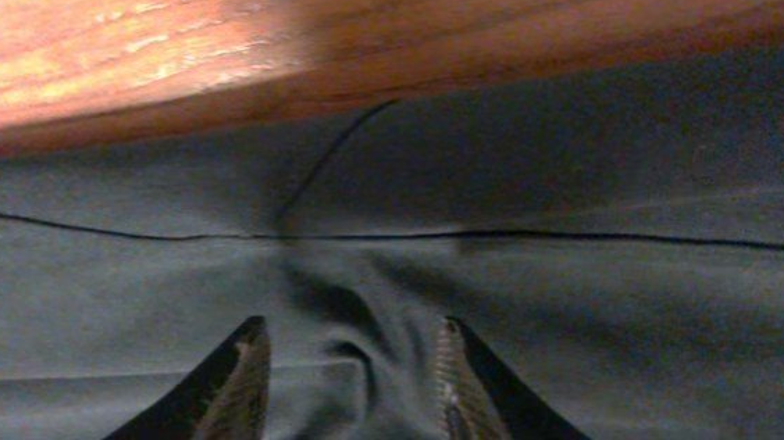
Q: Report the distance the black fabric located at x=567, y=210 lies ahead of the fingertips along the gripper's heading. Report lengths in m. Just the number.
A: 0.027
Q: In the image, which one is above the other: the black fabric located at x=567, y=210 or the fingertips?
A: the black fabric located at x=567, y=210
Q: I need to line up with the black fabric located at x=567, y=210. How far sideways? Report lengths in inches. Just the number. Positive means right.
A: +2.1
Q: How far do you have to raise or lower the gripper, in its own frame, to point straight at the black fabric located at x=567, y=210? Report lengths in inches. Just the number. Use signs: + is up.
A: +0.8
